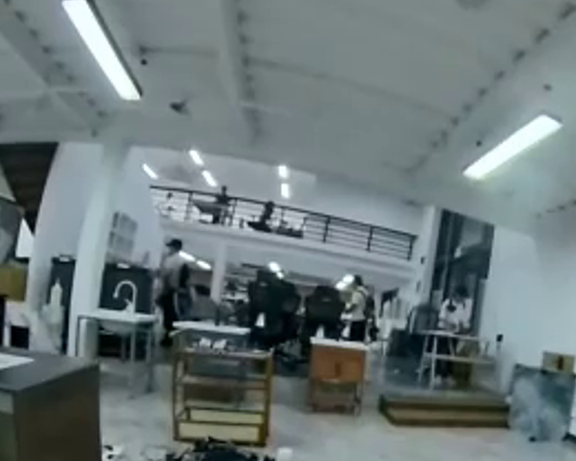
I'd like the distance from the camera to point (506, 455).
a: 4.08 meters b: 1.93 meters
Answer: b
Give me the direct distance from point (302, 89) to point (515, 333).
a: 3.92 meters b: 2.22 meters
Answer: a
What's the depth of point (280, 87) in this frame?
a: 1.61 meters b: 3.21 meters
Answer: b
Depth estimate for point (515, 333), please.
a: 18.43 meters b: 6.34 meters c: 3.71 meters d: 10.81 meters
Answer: c
